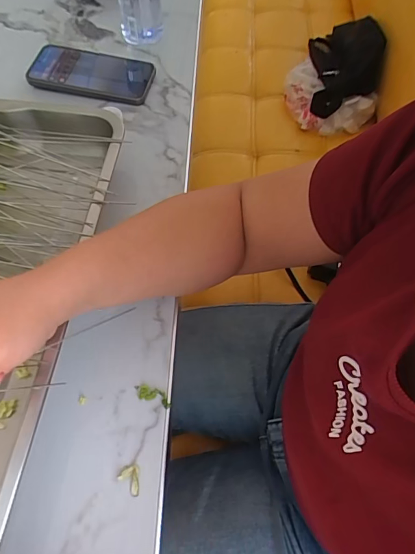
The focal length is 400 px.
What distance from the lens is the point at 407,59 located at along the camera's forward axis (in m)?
0.855

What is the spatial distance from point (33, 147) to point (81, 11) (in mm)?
328

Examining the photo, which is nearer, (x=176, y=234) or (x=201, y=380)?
(x=176, y=234)

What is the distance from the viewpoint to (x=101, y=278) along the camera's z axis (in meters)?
0.305

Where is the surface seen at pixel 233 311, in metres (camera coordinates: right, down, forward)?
(0.041, 0.054, 0.620)

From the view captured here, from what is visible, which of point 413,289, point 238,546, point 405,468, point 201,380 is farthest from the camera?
point 201,380

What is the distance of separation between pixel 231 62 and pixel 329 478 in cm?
112.5

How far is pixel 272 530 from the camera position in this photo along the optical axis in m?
0.462

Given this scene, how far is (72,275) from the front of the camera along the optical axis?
0.284 meters

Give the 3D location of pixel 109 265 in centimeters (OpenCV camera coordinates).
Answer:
(-7.5, -0.9, 30.8)

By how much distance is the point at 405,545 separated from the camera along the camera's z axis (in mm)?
208

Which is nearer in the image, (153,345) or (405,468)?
(405,468)

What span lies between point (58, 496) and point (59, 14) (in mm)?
686

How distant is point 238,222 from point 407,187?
15.6 centimetres

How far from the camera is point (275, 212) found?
366 millimetres

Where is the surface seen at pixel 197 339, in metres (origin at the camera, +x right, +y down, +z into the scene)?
(-0.015, 0.091, 0.579)

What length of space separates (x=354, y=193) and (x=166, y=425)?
24.5 centimetres

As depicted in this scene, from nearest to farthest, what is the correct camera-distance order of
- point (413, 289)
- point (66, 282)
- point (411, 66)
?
1. point (413, 289)
2. point (66, 282)
3. point (411, 66)

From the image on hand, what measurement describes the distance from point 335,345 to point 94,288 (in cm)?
19.1

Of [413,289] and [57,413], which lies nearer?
[413,289]

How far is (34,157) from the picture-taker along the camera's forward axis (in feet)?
1.558

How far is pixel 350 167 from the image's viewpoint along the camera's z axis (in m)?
0.307

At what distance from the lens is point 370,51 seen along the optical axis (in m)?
0.899
